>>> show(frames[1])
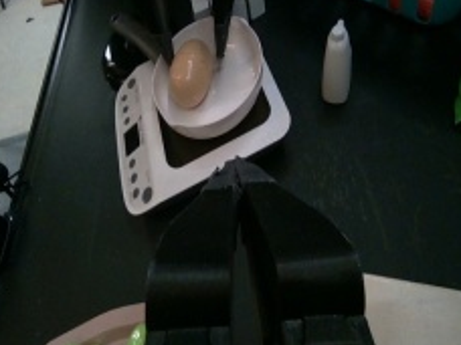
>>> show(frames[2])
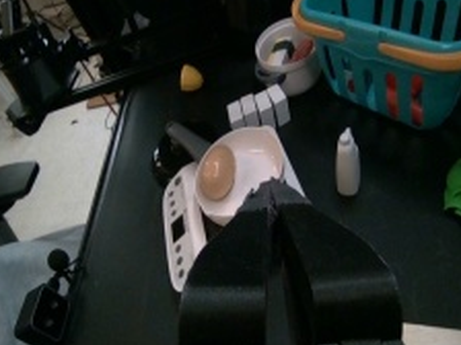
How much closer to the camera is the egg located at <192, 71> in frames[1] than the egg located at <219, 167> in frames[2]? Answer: 8.4 cm
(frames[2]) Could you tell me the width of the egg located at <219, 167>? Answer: Approximately 4.6 cm
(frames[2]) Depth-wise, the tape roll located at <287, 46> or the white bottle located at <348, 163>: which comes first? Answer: The white bottle
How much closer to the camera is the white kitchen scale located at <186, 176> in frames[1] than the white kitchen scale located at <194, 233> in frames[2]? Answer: 9.4 cm
